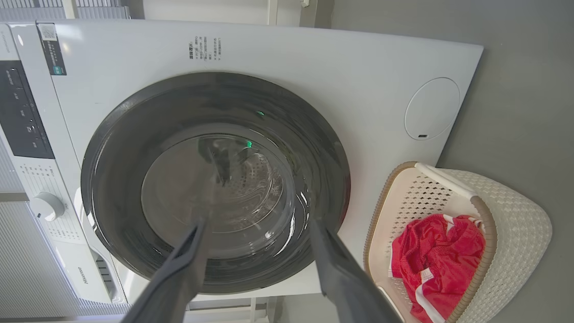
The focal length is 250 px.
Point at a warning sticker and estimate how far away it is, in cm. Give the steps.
Position in the image: (204, 45)
Opposite edges: (188, 47), (222, 49)
Span in pixels = sqrt((222 - 188)^2 + (49 - 47)^2) = 34 px
Actual span: about 4.7 cm
Depth = focal length * actual span / span in pixels = 250 * 4.7 / 34 = 34.6 cm
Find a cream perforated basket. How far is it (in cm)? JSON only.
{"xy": [424, 191], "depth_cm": 47.3}
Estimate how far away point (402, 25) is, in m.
0.609
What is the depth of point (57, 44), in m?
0.338
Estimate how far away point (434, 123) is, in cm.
44.4
